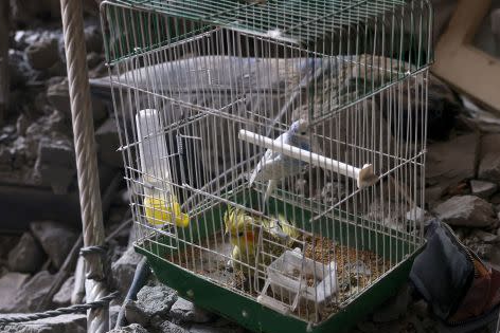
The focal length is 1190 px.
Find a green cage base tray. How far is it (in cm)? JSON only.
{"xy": [271, 316], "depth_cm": 157.2}
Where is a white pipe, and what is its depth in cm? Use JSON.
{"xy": [313, 159], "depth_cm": 148.3}
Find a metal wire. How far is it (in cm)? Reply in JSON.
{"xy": [18, 316], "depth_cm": 173.4}
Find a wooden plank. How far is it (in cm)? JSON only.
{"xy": [493, 81], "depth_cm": 221.0}
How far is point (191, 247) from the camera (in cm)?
168.4
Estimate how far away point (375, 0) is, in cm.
158.3
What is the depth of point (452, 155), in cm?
199.9
